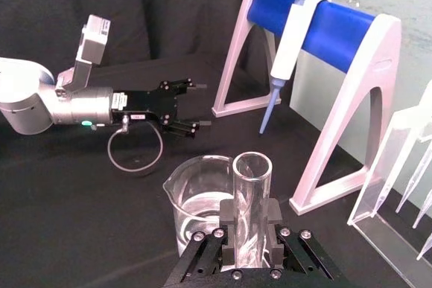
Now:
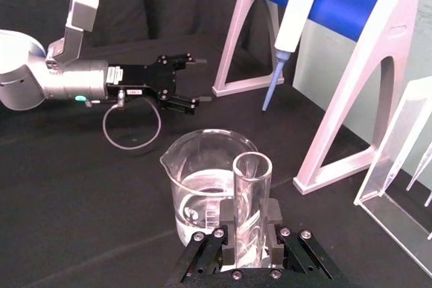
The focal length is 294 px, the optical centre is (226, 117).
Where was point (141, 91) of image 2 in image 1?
[144, 116]
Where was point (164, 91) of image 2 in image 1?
[166, 116]
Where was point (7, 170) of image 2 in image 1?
[15, 192]
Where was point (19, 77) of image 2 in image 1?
[30, 105]
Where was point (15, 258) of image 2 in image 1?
[23, 279]
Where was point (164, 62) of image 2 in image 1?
[166, 87]
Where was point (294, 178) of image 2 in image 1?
[290, 199]
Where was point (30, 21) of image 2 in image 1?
[37, 43]
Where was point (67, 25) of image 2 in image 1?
[77, 59]
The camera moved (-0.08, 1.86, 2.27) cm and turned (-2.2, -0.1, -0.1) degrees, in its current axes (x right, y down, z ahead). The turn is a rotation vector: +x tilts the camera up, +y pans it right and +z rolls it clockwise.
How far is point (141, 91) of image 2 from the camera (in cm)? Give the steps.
In image 1: (144, 116)
Lens distortion: small
Corrected for the turn = (144, 116) rotated by (2.2, 0.1, 0.1) degrees = (144, 105)
Disparity in y = 105 − 91 = 14 px
Pixels from centre = 105 − 117 = -12 px
Depth = (focal length × move down − pixels from centre × move ahead) ÷ disparity = (294 × 1.86 − (-12) × 2.27) ÷ 14 = (546.84 − (-27.24)) ÷ 14 = 574.08 ÷ 14 = 41.0 cm
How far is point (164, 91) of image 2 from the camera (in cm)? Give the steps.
In image 1: (166, 116)
Lens distortion: small
Corrected for the turn = (166, 116) rotated by (2.2, 0.1, 0.1) degrees = (166, 105)
Disparity in y = 105 − 91 = 14 px
Pixels from centre = 105 − 117 = -12 px
Depth = (focal length × move down − pixels from centre × move ahead) ÷ disparity = (294 × 1.86 − (-12) × 2.27) ÷ 14 = (546.84 − (-27.24)) ÷ 14 = 574.08 ÷ 14 = 41.0 cm
